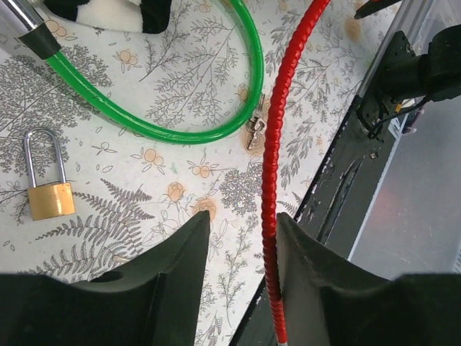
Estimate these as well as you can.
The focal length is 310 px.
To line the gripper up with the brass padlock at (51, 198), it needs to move 153 millimeters left.
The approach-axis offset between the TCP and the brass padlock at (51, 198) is 61 millimeters.
